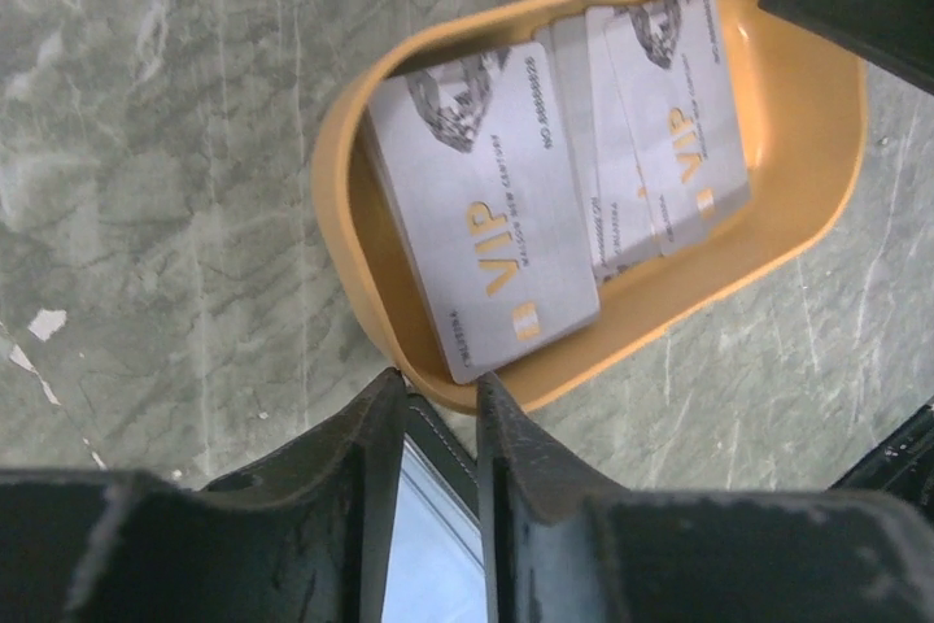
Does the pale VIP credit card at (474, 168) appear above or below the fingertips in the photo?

Above

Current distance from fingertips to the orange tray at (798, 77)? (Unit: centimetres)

17.5

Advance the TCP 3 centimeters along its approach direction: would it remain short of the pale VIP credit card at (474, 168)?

Yes

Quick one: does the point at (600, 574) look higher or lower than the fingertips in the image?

Lower

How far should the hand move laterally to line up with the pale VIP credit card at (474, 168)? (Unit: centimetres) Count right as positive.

0.9

